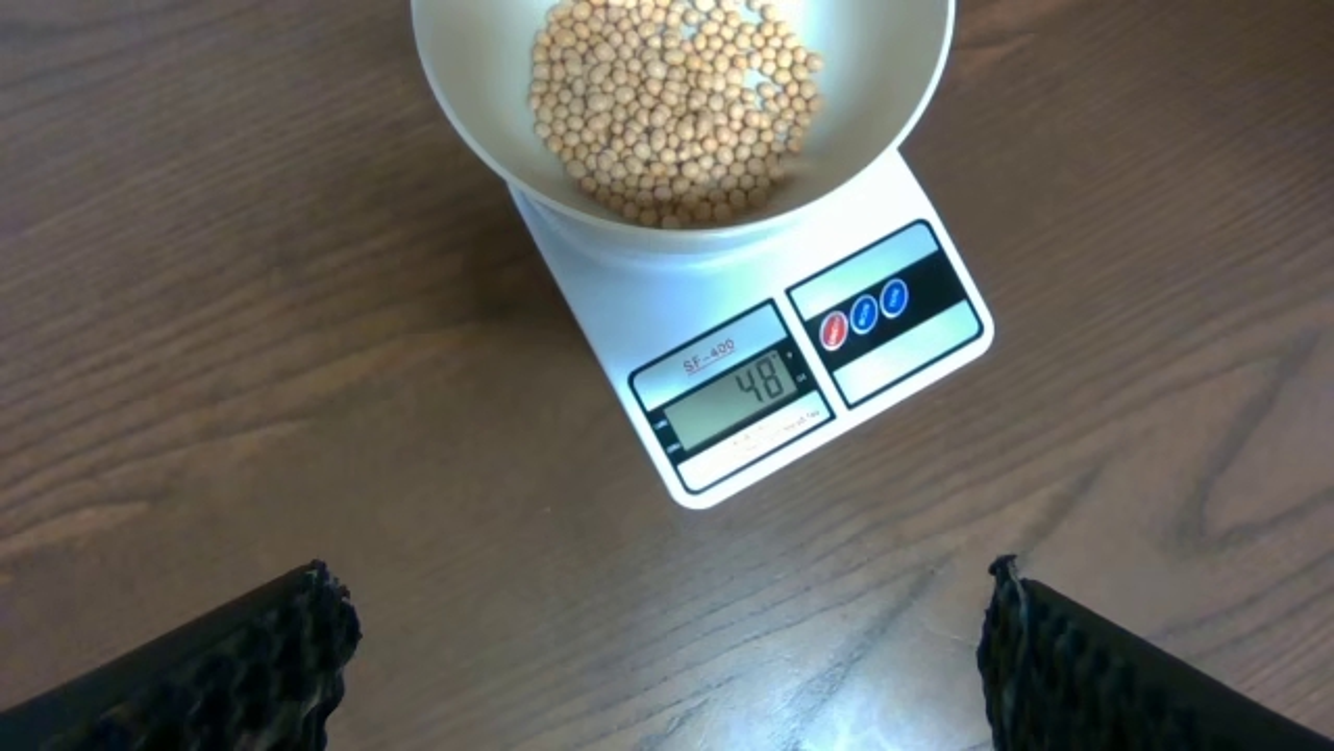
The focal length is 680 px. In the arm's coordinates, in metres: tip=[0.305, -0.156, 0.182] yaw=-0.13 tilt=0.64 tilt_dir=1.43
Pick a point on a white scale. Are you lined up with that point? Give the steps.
White scale: at (766, 343)
Where the gripper would land if it went straight down: (666, 542)
Offset right in the picture: about 0.038 m
Offset up in the picture: about 0.080 m
Picture right, in the arm's axes = (cos(yaw), sin(yaw)) = (cos(-0.13), sin(-0.13)) = (0.992, -0.130)
Picture up, in the arm's axes = (-sin(yaw), cos(yaw)) = (0.130, 0.992)
Move = offset right * picture right + offset up * picture up = 0.038 * (0.992, -0.130) + 0.080 * (0.130, 0.992) = (0.048, 0.074) m
Target = tip + move = (0.305, -0.156) + (0.048, 0.074) = (0.353, -0.082) m
Length of the move = sqrt(0.048^2 + 0.074^2) = 0.088 m
Lined up (within 0.02 m)? 0.088 >= 0.02, so no
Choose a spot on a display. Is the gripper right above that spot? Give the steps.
Display: at (715, 407)
Where the gripper would land if it went straight down: (666, 542)
Offset right in the picture: about 0.018 m
Offset up in the picture: about 0.054 m
Picture right, in the arm's axes = (cos(yaw), sin(yaw)) = (cos(-0.13), sin(-0.13)) = (0.992, -0.130)
Picture up, in the arm's axes = (-sin(yaw), cos(yaw)) = (0.130, 0.992)
Move = offset right * picture right + offset up * picture up = 0.018 * (0.992, -0.130) + 0.054 * (0.130, 0.992) = (0.025, 0.051) m
Target = tip + move = (0.305, -0.156) + (0.025, 0.051) = (0.330, -0.105) m
Length of the move = sqrt(0.025^2 + 0.051^2) = 0.057 m
Lined up (within 0.02 m)? 0.057 >= 0.02, so no
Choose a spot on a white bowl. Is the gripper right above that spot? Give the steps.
White bowl: at (878, 38)
Where the gripper would land if it went straight down: (666, 542)
Offset right in the picture: about 0.071 m
Offset up in the picture: about 0.176 m
Picture right, in the arm's axes = (cos(yaw), sin(yaw)) = (cos(-0.13), sin(-0.13)) = (0.992, -0.130)
Picture up, in the arm's axes = (-sin(yaw), cos(yaw)) = (0.130, 0.992)
Move = offset right * picture right + offset up * picture up = 0.071 * (0.992, -0.130) + 0.176 * (0.130, 0.992) = (0.093, 0.165) m
Target = tip + move = (0.305, -0.156) + (0.093, 0.165) = (0.398, 0.009) m
Length of the move = sqrt(0.093^2 + 0.165^2) = 0.189 m
Lined up (within 0.02 m)? 0.189 >= 0.02, so no
